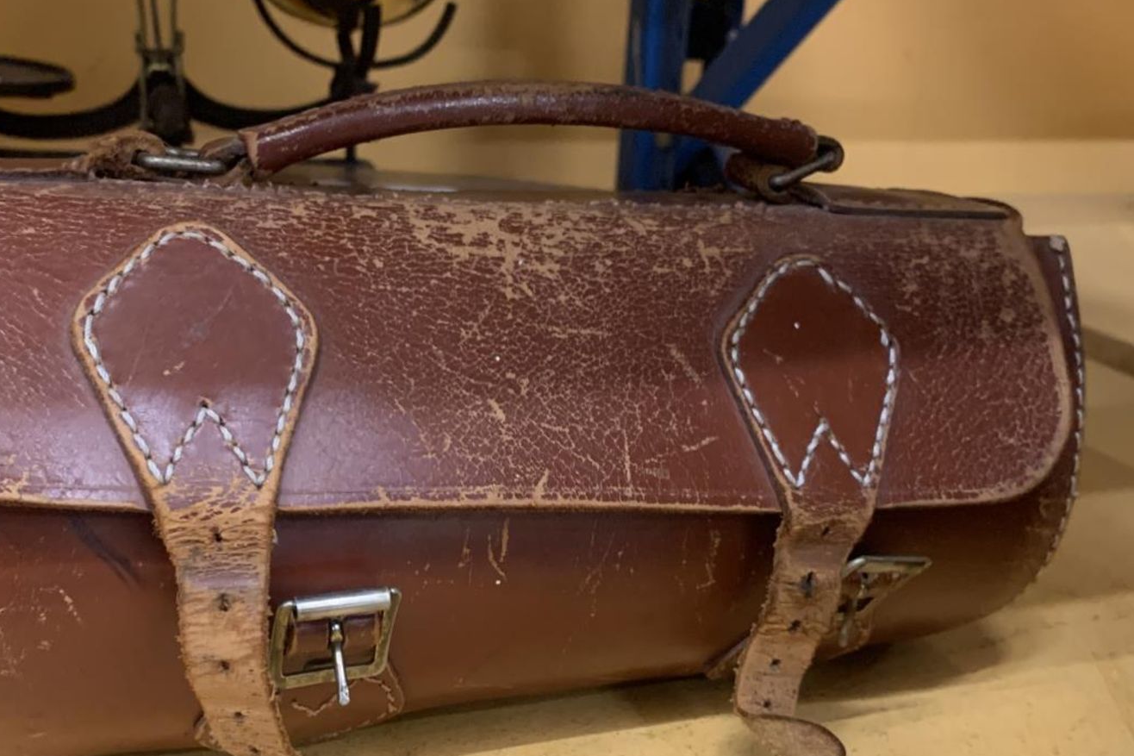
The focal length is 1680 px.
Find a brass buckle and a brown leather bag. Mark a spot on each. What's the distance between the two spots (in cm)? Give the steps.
Brass buckle: at (334, 637), depth: about 44.6 cm
Brown leather bag: at (424, 423), depth: about 44.4 cm
Gap in the image plane: about 6.1 cm
Depth gap = 44.6 - 44.4 = 0.2 cm
Distance = sqrt(gap in the image plane^2 + depth gap^2) = sqrt(6.1^2 + 0.2^2) = 6.1 cm
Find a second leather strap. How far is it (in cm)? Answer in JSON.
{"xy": [207, 459], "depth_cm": 42.1}
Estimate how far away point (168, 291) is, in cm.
43.2
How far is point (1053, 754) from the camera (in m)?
0.52
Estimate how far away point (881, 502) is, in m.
0.48
